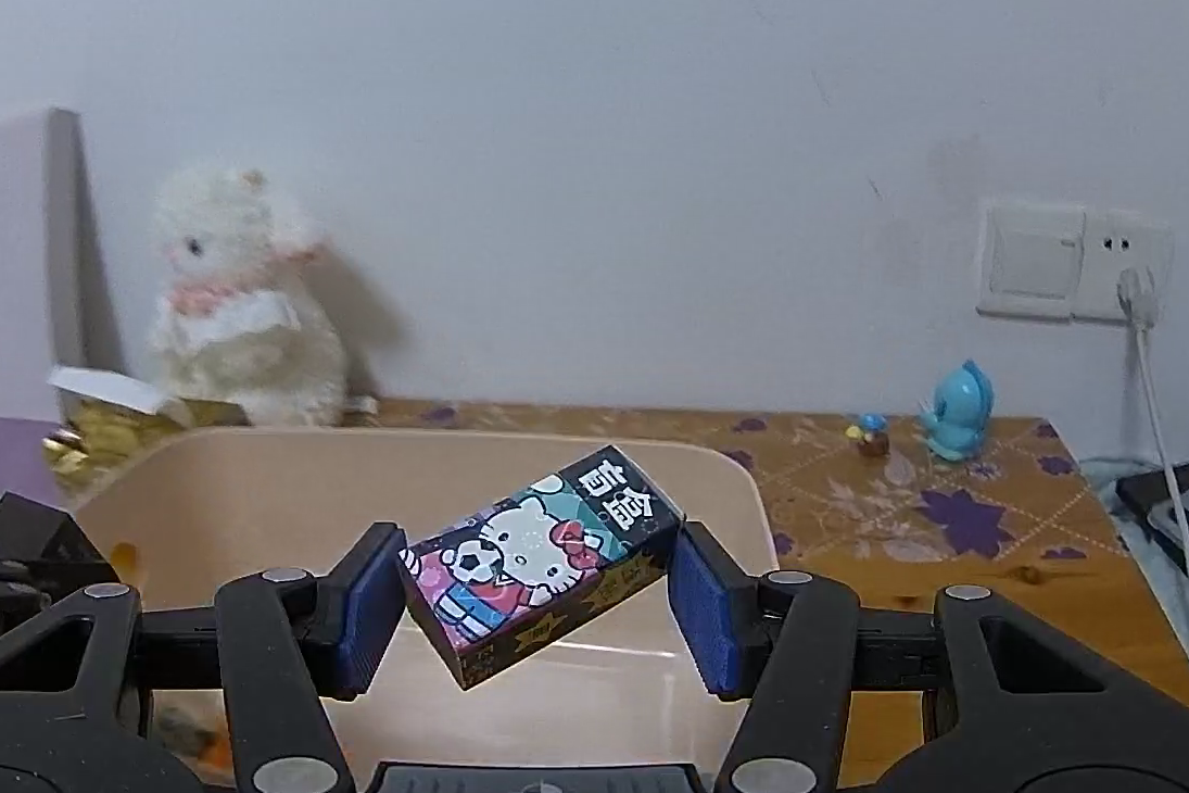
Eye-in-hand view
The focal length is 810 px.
1. To move the beige plastic bin near (x=216, y=506) toward the frame edge it is already nearest, should the wrist yaw right or left? Answer in JSON.
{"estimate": "right"}
2. If this photo were placed immediately to the left of another photo, would the beige plastic bin near (x=216, y=506) be closer to the join than to this photo's outer edge? Answer in JSON.
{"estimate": "no"}
